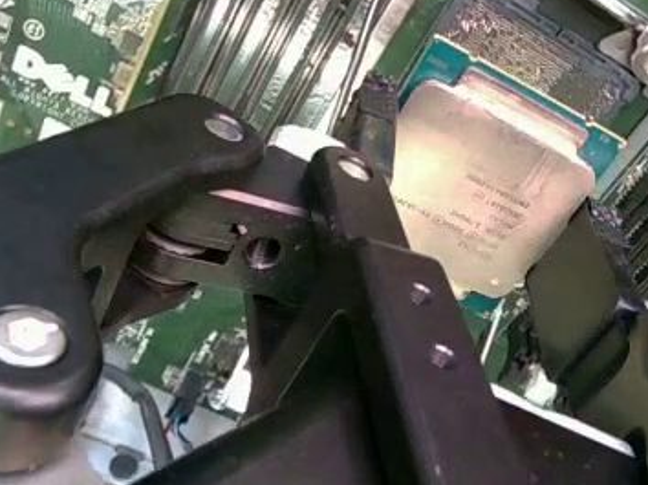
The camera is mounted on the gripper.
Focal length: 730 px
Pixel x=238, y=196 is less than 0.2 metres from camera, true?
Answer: Yes
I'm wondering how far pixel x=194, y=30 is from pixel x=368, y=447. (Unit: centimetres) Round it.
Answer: 13 centimetres
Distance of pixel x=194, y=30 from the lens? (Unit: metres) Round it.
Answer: 0.18 metres
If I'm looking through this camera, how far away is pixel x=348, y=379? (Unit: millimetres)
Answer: 79 millimetres
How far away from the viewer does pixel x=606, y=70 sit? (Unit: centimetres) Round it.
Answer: 17 centimetres
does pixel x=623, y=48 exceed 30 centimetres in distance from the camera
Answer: No
